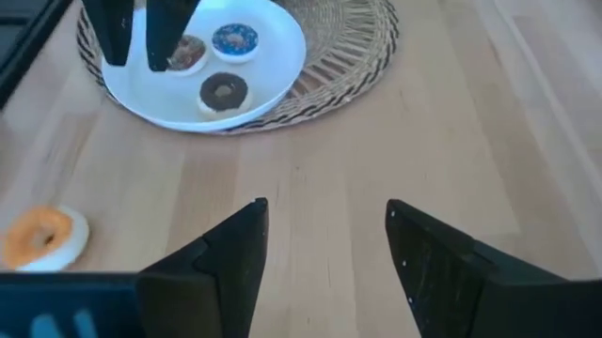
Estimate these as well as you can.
After a quarter turn clockwise of the image, which of the orange donut @ (40,230) or the darker chocolate donut @ (224,89) lies closer to the left edge? Answer: the orange donut
If the orange donut @ (40,230) and the darker chocolate donut @ (224,89) were both pushed leftward across the camera's view, which of the darker chocolate donut @ (224,89) or the orange donut @ (40,230) would be in the lead? Answer: the orange donut
For 'the gripper does not have the dark sprinkled donut @ (191,50) on its ___ side' to be accurate in the camera view, which word goes in the blank, right or left? Answer: right
Sweeping your eyes right to left across the picture, which one do you see second, the orange donut @ (40,230) or the darker chocolate donut @ (224,89)? Answer: the orange donut
